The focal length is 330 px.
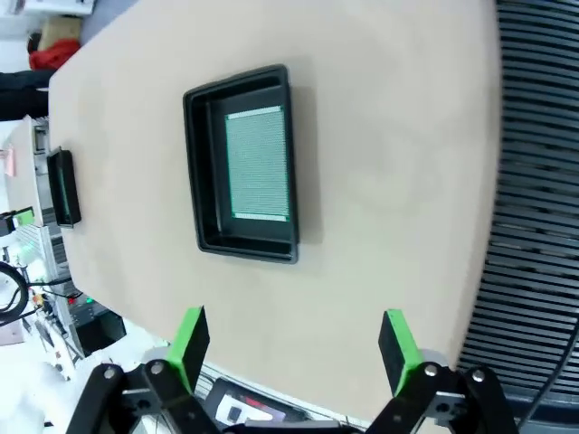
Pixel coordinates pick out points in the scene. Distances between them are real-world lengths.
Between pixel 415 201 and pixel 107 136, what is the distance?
1.689 feet

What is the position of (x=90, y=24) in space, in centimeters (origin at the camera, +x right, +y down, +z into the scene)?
(-164.2, -165.7, 191.3)

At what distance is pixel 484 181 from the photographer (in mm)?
228

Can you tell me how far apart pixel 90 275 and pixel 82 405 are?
0.74 meters

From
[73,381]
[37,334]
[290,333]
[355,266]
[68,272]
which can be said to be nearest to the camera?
[355,266]

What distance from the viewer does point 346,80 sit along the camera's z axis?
0.884 feet

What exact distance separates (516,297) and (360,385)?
20.7 cm

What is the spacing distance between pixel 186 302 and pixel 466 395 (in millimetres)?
451

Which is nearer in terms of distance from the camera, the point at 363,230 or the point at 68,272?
the point at 363,230

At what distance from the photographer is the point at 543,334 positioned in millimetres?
202

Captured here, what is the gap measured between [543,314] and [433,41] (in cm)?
24.3

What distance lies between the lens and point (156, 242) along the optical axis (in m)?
0.48

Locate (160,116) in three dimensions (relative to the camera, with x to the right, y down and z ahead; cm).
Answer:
(-18.1, -15.4, 41.0)

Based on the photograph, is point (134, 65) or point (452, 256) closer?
point (452, 256)

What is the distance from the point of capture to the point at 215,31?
0.33m

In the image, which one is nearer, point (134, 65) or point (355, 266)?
point (355, 266)

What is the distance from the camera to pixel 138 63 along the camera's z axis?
415 mm

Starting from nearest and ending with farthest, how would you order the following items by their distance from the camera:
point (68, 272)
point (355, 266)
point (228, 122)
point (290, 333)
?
point (355, 266) → point (228, 122) → point (290, 333) → point (68, 272)

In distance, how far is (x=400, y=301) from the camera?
0.958 ft

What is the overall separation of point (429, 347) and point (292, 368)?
181 mm

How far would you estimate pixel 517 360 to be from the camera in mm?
214

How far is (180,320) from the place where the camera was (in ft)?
1.64

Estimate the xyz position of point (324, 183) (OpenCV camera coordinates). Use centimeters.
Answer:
(3.3, -4.0, 30.7)
